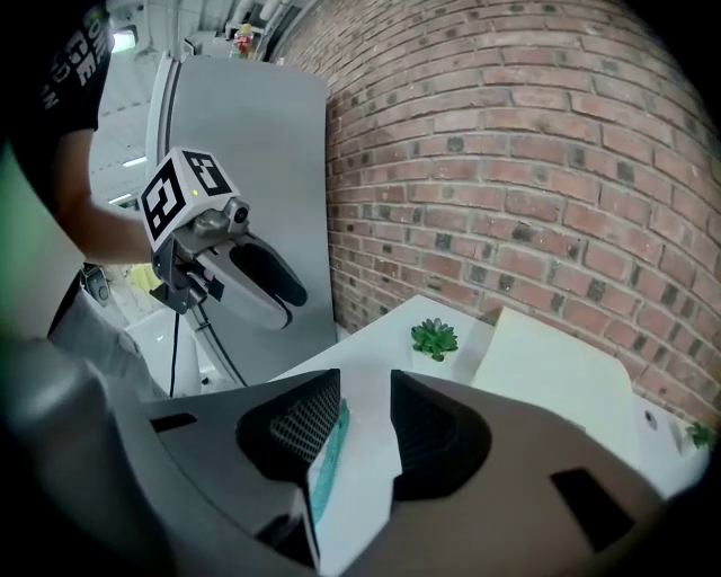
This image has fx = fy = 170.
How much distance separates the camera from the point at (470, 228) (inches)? 13.5 inches
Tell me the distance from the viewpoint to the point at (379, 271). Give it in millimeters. 606 millimeters
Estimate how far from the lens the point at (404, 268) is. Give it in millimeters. 518 millimeters
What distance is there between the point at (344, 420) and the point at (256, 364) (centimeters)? 61.5 centimeters
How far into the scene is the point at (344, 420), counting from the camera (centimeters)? 18.3 centimeters
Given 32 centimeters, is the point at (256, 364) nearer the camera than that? no
